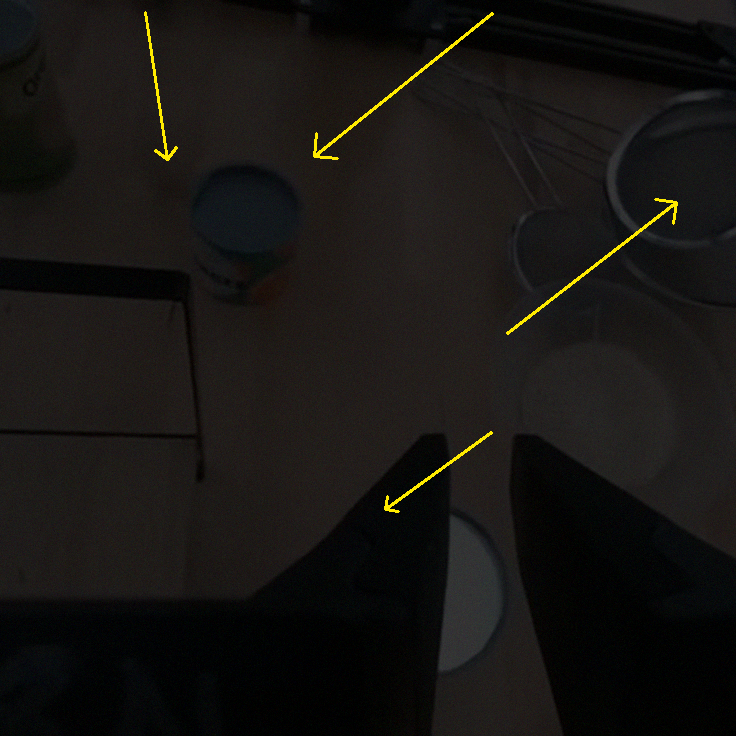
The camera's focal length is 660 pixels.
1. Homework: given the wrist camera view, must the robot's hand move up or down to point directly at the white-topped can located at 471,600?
Down
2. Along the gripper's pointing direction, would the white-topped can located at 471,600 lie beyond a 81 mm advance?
Yes
